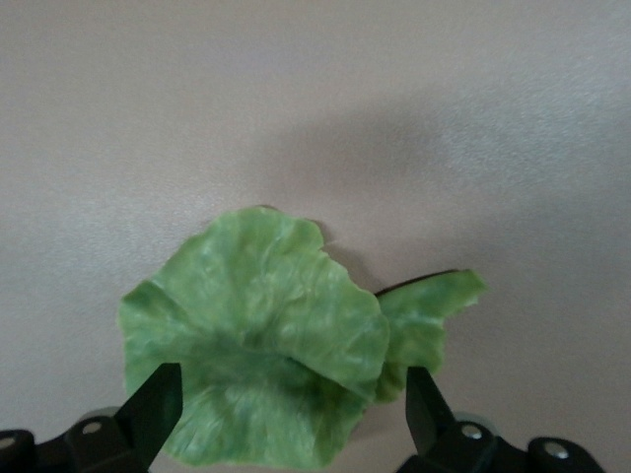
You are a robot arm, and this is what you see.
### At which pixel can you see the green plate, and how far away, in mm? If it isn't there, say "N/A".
N/A

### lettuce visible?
Yes

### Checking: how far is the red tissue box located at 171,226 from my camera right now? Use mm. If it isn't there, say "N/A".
N/A

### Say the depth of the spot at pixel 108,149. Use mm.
155 mm

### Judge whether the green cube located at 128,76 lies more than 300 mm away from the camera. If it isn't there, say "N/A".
N/A

